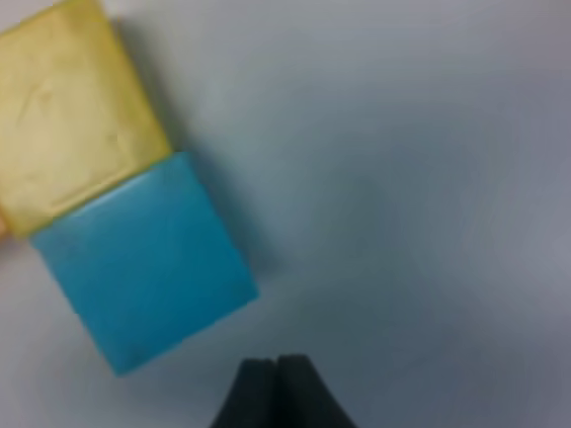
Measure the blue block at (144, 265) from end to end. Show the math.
Physical size ~ 4.0 cm
Edges: (73, 307), (221, 222)
Apparent size = sqrt((221 - 73)**2 + (307 - 222)**2) = 171 px
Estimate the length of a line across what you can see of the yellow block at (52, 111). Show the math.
Physical size ~ 4.0 cm
Edges: (8, 31), (99, 195)
Apparent size = sqrt((99 - 8)**2 + (195 - 31)**2) = 188 px
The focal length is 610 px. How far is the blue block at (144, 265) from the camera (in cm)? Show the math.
Distance from the camera = focal length * physical size / apparent size = 610 * 4.0 / 171 = 14.3 cm
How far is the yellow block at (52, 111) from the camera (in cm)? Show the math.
Distance from the camera = focal length * physical size / apparent size = 610 * 4.0 / 188 = 13.0 cm
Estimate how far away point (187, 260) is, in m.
0.15
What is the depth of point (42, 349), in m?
0.18
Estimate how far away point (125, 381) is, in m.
0.19
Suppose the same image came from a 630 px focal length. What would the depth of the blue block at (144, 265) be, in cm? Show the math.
Distance from the camera = focal length * physical size / apparent size = 630 * 4.0 / 171 = 14.7 cm
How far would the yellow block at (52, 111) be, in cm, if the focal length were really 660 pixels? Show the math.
Distance from the camera = focal length * physical size / apparent size = 660 * 4.0 / 188 = 14.0 cm
